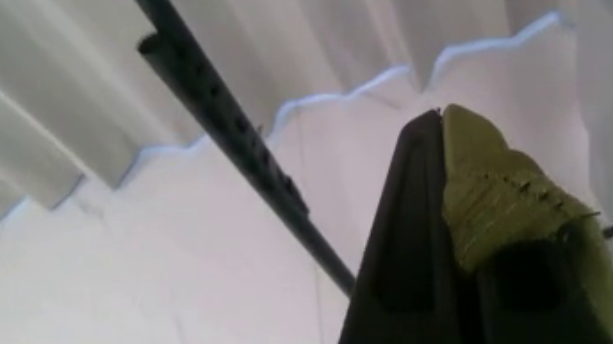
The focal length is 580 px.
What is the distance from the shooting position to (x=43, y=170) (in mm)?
1463

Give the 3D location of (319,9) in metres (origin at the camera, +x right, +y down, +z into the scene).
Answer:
(0.032, -0.348, 1.239)

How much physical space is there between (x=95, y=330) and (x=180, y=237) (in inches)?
9.62

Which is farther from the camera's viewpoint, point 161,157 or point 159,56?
point 161,157

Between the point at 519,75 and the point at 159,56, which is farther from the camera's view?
the point at 519,75

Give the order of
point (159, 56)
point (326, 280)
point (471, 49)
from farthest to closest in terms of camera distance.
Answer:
point (471, 49), point (326, 280), point (159, 56)

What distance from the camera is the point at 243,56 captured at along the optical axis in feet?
4.275

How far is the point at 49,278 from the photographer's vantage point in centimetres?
139.9

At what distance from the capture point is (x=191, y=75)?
1.595 ft

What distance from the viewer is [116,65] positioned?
51.12 inches

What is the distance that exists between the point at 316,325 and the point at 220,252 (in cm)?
28.9

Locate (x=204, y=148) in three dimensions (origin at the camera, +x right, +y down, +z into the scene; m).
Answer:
(-0.242, -0.058, 1.464)

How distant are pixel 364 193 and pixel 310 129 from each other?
0.246 m

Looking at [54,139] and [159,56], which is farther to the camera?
[54,139]

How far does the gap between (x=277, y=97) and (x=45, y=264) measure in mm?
649

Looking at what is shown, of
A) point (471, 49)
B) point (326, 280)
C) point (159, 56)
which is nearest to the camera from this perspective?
point (159, 56)

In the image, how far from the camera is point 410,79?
1342 mm

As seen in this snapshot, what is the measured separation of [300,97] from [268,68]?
0.386 ft

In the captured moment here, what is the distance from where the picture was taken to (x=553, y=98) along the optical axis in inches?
46.43

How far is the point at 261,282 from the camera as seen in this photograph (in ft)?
3.899

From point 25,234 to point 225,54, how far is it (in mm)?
678

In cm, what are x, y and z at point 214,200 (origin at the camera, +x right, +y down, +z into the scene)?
(-19.9, 6.3, 135.7)

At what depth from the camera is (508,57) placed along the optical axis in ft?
4.223
